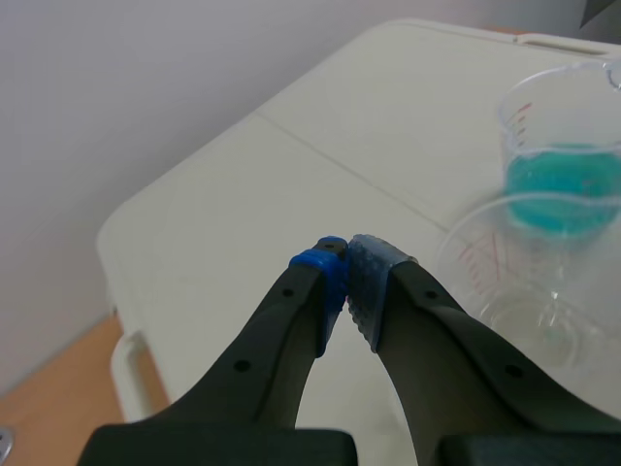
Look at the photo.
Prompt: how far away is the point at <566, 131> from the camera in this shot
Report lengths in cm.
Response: The depth is 29.3 cm.

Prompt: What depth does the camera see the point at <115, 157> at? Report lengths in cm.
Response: About 59.6 cm from the camera.

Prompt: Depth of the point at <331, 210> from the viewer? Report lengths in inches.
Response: Maybe 14.9 in.

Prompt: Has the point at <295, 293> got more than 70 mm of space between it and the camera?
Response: Yes.

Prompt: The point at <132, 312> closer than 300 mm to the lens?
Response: No.

